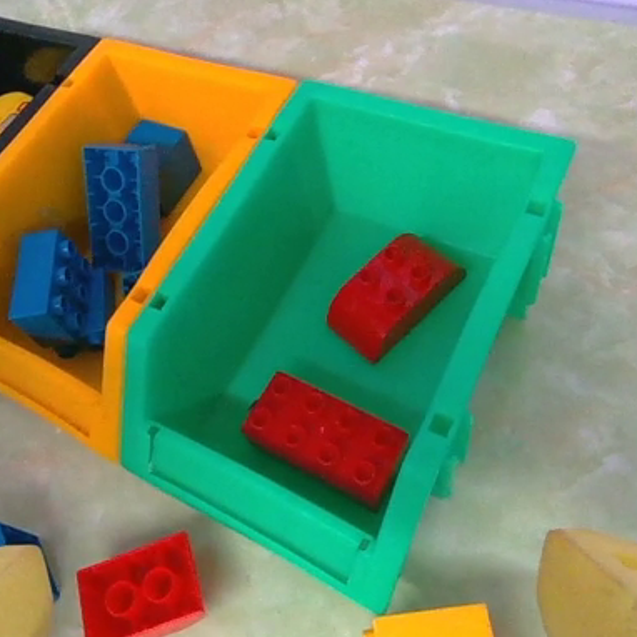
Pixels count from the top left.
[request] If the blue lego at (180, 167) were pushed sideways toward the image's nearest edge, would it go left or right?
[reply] Left.
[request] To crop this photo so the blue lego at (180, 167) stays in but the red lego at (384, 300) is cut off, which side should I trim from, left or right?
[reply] Right.
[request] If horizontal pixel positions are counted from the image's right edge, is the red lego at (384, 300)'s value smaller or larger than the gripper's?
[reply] Smaller.
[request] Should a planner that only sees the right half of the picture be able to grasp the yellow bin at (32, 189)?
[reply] No.
